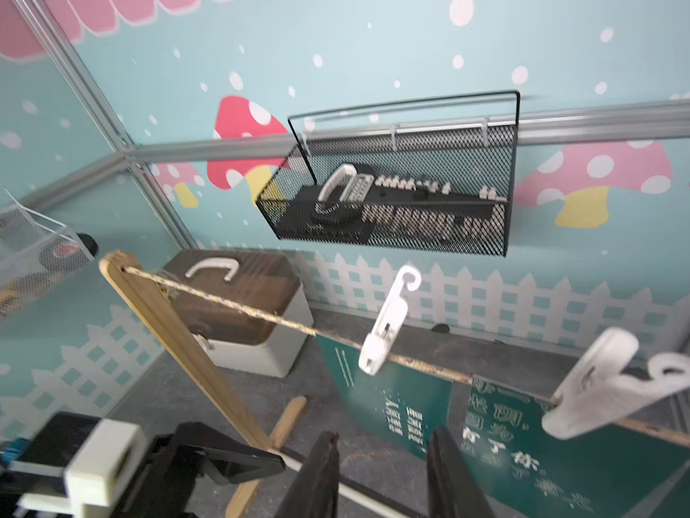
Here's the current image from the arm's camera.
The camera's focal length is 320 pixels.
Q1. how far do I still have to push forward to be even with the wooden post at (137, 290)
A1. 8.5 in

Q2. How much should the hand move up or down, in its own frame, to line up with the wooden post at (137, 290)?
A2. 2.7 in down

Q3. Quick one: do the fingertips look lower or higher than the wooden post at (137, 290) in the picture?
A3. lower

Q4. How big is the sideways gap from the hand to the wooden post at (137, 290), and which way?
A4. 9.8 in to the left

